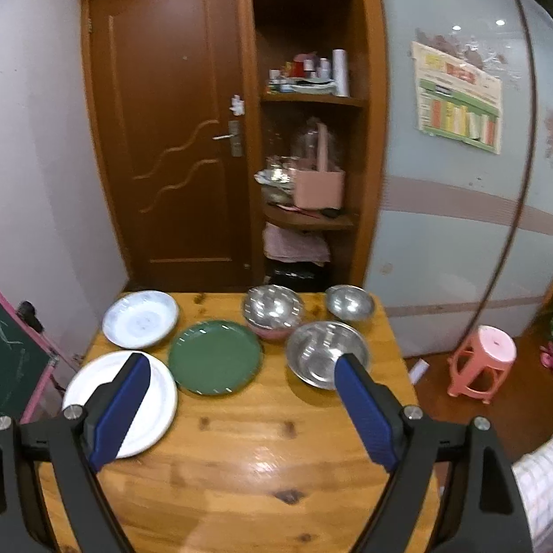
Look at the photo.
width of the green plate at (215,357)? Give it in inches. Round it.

My estimate is 7 in.

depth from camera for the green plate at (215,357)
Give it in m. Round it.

Depth: 0.50 m.

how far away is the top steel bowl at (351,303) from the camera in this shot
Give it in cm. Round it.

The camera is 55 cm from the top steel bowl at (351,303).

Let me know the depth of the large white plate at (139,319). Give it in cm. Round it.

60 cm, roughly.

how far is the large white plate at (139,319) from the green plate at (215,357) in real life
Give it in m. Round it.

I'd say 0.22 m.

